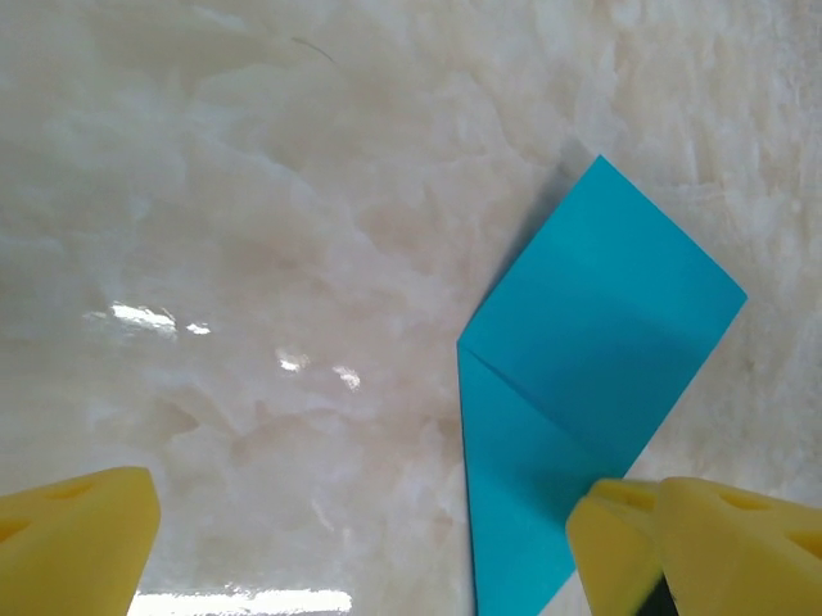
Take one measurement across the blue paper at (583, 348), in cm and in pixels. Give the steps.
True span ≈ 14.8 cm
Opposite edges: (471, 524), (667, 218)
Span in the image = √((667 - 471)² + (524 - 218)²) = 363 px
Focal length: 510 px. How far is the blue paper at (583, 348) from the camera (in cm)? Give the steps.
Depth = focal length · true span / span in the image = 510 · 14.8 / 363 = 20.8 cm
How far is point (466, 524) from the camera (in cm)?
19.9
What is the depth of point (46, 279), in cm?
11.6
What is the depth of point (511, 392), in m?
0.198
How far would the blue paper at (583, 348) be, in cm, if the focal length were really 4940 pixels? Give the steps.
Depth = focal length · true span / span in the image = 4940 · 14.8 / 363 = 201.4 cm
